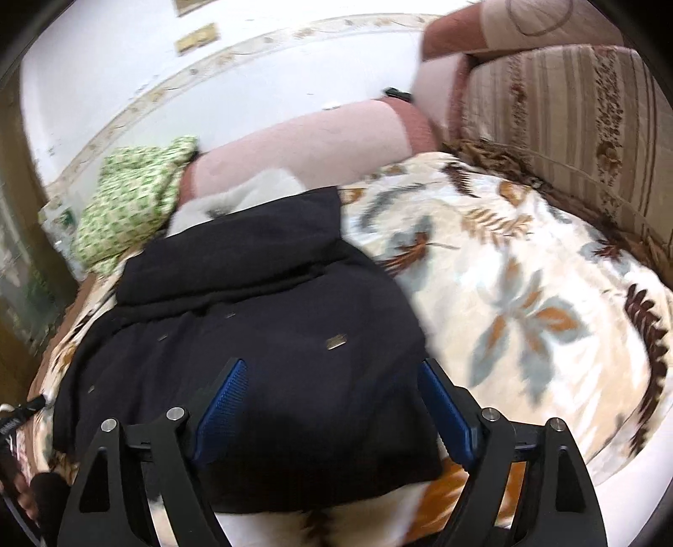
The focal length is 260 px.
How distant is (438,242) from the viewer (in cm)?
31.9

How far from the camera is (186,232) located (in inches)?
14.95

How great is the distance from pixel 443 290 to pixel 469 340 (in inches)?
2.69

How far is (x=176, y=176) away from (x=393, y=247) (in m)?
0.719

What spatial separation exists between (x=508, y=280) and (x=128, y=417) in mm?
430

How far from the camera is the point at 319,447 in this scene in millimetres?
136

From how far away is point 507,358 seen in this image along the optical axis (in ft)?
0.581

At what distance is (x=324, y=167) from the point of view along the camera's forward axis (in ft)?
2.088

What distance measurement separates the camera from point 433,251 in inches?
12.07

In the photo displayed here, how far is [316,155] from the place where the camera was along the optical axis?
2.049ft

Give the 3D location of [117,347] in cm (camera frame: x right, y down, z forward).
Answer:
(-32.6, 8.6, 28.3)

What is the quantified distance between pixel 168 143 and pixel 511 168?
1.146 meters

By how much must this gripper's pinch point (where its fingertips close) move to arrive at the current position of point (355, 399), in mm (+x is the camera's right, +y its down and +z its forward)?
(13, 32, 23)

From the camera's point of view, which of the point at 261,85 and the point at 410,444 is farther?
the point at 261,85

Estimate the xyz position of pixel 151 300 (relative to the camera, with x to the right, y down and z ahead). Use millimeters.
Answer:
(-276, 15, 324)

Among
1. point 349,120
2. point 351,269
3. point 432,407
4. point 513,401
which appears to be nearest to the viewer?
point 432,407

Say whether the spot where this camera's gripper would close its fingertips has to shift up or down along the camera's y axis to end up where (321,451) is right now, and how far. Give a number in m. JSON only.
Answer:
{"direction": "down", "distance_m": 0.060}

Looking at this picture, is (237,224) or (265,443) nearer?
(265,443)

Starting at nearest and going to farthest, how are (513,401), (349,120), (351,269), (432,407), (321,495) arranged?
(432,407)
(321,495)
(513,401)
(351,269)
(349,120)

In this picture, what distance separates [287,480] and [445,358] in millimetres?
156

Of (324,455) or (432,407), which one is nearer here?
(432,407)

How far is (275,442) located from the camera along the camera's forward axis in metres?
0.140

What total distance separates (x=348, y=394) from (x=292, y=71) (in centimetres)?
101.0

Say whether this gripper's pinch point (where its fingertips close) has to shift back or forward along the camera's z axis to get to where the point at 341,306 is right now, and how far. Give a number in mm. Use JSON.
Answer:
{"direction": "forward", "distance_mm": 98}

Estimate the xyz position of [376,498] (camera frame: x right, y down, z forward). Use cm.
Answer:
(3.0, 14.2, 13.3)

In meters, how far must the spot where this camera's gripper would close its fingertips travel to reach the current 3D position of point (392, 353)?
0.055

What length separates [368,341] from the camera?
187mm
